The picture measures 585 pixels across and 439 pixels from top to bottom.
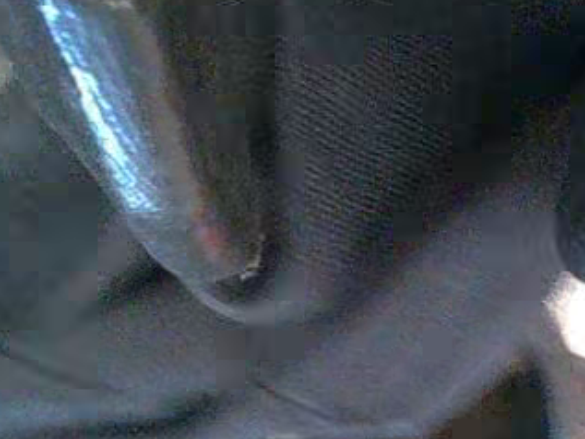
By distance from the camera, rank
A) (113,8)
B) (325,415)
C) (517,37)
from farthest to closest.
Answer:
1. (325,415)
2. (517,37)
3. (113,8)

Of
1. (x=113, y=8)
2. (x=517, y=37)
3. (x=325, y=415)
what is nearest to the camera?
(x=113, y=8)

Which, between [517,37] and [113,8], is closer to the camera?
[113,8]

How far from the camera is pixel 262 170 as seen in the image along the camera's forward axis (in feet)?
0.323

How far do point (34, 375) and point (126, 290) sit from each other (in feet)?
0.096

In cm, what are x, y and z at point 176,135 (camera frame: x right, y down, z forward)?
(-1.0, -0.7, 6.8)

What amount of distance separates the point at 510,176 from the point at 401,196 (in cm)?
1.5

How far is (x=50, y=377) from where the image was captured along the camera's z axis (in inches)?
5.41

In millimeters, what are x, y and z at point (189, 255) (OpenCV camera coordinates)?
(-11, 4, 83)

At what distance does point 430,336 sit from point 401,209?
2.2 cm

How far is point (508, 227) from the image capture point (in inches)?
3.89

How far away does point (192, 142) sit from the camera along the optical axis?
0.229ft

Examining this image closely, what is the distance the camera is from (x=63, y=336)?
13.0cm

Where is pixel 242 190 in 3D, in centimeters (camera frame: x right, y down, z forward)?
(-0.5, -0.3, 8.5)

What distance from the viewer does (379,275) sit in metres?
0.104

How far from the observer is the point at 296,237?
10.1 cm

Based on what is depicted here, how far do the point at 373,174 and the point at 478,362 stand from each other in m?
0.035

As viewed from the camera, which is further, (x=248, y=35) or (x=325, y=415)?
(x=325, y=415)

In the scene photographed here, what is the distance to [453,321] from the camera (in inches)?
4.19

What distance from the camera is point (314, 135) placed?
9.9cm

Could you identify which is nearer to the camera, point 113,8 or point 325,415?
point 113,8

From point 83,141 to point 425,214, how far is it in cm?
4.8
